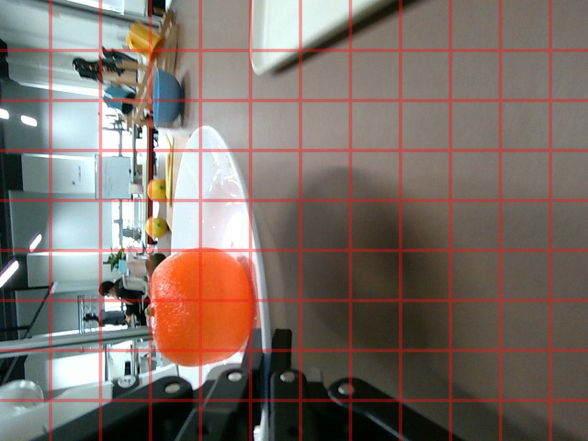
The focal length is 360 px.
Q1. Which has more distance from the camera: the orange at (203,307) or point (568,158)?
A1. The orange at (203,307)

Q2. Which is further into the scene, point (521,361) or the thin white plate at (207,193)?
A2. The thin white plate at (207,193)

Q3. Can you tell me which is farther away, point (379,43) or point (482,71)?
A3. Point (379,43)

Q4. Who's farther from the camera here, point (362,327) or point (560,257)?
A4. Point (362,327)

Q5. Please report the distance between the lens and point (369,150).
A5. 8.3 inches

